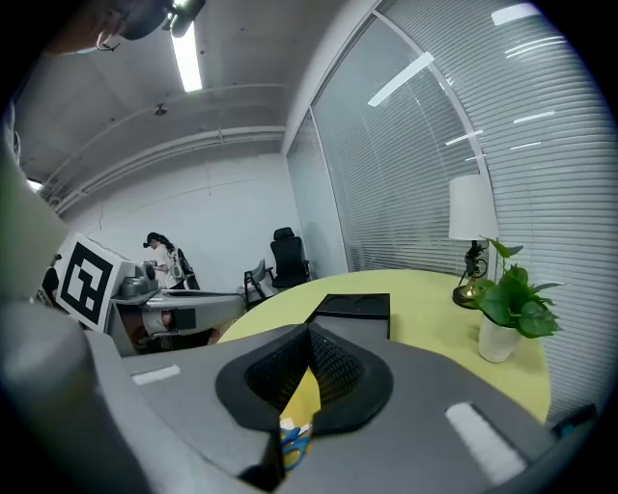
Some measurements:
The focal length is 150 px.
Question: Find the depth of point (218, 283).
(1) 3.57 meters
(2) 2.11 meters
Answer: (2)

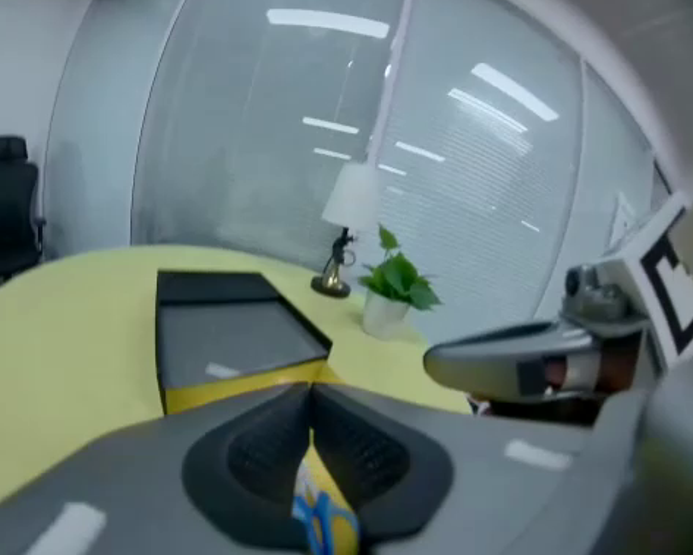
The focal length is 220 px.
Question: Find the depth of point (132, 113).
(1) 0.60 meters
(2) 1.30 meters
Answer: (1)

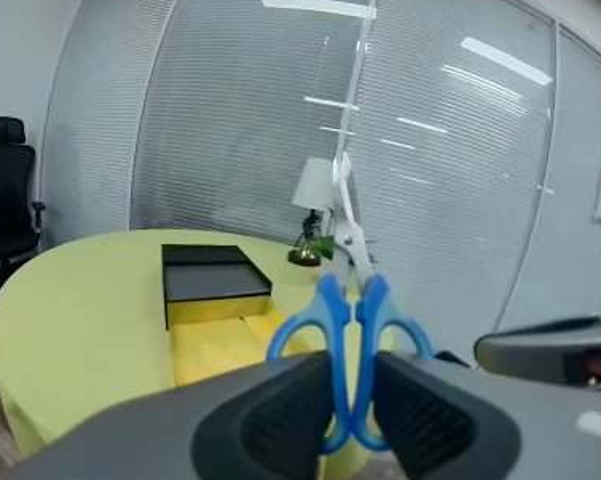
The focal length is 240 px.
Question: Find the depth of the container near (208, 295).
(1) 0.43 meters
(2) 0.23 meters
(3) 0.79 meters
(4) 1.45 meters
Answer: (1)

